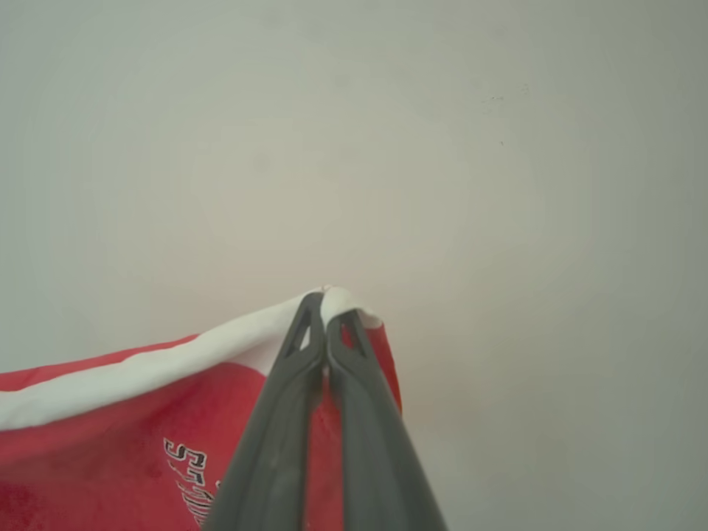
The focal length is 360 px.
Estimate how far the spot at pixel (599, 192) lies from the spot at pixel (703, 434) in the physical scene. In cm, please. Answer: 20.3 centimetres.
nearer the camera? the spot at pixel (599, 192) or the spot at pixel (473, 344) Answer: The spot at pixel (599, 192).
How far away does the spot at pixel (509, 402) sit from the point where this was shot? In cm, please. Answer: 29.9 centimetres.
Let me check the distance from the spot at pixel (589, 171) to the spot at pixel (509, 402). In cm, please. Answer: 18.6 centimetres.
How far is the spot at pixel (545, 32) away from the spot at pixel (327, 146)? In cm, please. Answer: 16.1 centimetres.
